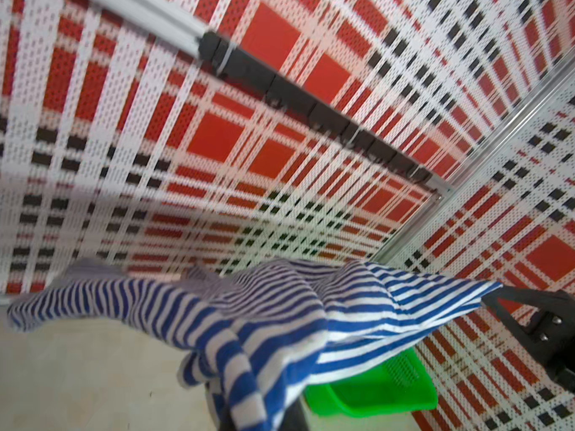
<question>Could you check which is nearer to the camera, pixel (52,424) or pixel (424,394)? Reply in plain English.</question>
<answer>Pixel (52,424) is closer to the camera.</answer>
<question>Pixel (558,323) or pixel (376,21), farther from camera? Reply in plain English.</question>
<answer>Pixel (376,21) is further.</answer>
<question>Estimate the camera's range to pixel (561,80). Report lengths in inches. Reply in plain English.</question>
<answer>The depth is 27 inches.</answer>
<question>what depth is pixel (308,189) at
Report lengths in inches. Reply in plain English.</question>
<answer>Pixel (308,189) sits about 24 inches away.</answer>
